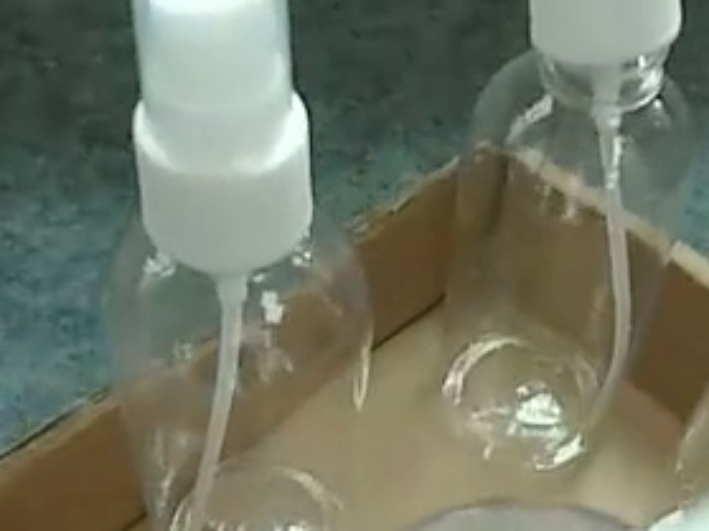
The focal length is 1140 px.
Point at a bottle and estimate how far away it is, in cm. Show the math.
Position in the image: (237, 293)
Opposite edges: (118, 256), (354, 256)
Apparent size = 354 - 118 = 236 px
Real size ~ 3.4 cm
Depth = focal length * real size / apparent size = 1140 * 3.4 / 236 = 16.4 cm
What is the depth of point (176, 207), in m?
0.14
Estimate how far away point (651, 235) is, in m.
0.20
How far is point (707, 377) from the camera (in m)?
0.25
